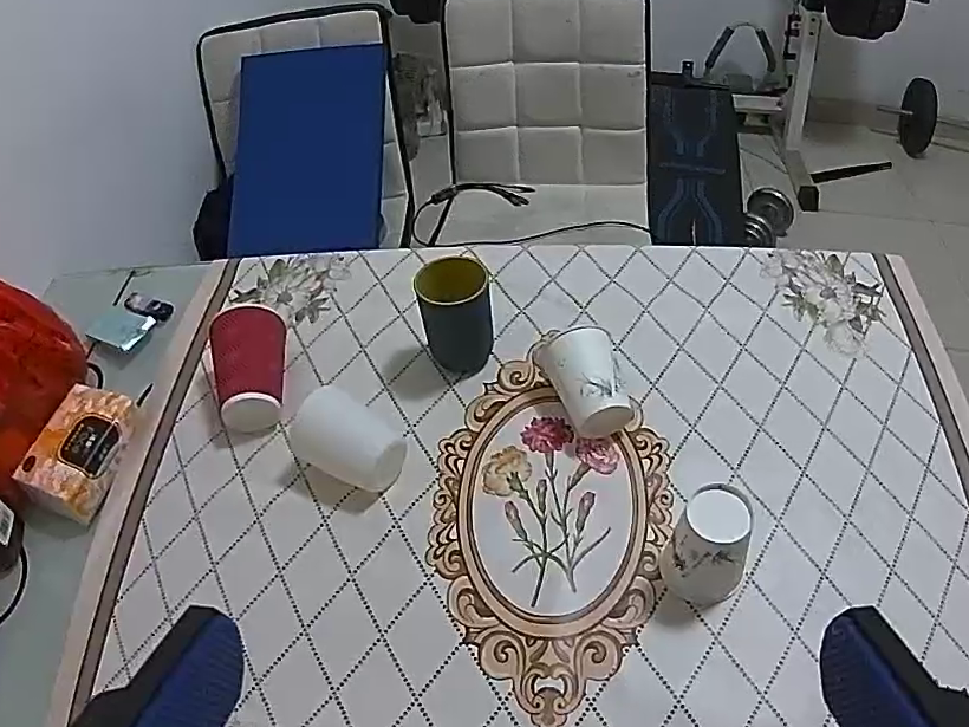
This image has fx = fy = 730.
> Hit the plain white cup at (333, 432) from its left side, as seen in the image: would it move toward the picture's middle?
yes
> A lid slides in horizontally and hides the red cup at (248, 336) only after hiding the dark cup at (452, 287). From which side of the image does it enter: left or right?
right
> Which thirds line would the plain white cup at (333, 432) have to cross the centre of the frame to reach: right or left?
right
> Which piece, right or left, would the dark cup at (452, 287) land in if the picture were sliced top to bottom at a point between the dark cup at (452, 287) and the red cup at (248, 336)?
right
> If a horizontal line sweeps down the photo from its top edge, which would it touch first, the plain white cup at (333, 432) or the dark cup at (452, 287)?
the dark cup
